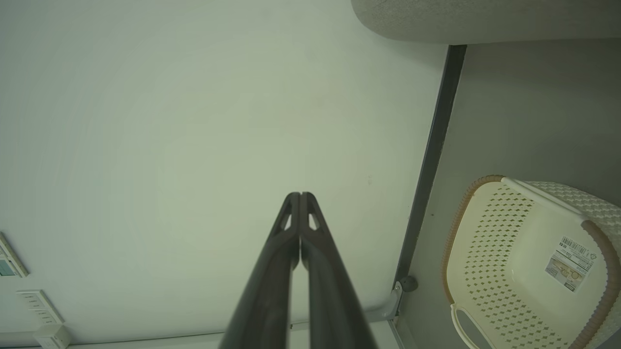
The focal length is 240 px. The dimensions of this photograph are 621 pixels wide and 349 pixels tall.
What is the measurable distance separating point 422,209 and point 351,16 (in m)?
0.59

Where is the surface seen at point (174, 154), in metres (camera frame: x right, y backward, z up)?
(-0.337, -0.578, 0.097)

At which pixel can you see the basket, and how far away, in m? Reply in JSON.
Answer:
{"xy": [504, 232], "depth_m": 0.467}

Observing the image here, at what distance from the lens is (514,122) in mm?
465

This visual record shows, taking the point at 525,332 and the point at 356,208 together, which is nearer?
the point at 525,332

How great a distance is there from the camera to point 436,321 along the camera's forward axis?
0.78m

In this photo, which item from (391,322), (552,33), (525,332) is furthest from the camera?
(391,322)

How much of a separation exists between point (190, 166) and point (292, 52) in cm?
36.8

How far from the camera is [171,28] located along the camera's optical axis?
1.489ft

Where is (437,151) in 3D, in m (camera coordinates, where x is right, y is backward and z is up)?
(0.365, -0.683, 0.124)

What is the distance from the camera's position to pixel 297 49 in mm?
510

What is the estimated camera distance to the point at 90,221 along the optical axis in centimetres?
62.3

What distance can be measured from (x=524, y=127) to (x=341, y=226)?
516 mm

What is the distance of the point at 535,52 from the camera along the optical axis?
1.335ft

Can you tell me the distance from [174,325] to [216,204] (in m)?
0.58

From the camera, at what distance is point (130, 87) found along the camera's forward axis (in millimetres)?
491

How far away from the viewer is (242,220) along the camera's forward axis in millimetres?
709

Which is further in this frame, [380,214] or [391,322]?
[391,322]
